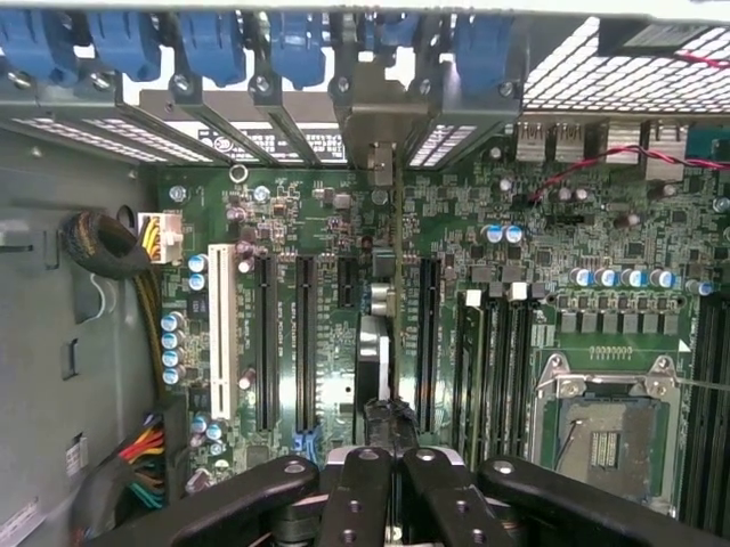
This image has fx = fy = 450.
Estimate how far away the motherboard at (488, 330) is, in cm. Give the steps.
True size ≈ 26.7 cm
Edge pixels: (174, 315), (697, 341)
Size in pixels = √((697 - 174)² + (341 - 315)²) = 524 px
Distance = focal length × true size / size in pixels = 450 × 26.7 / 524 = 22.9 cm
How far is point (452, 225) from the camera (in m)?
0.223
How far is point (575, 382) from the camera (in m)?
0.227
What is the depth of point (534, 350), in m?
0.229
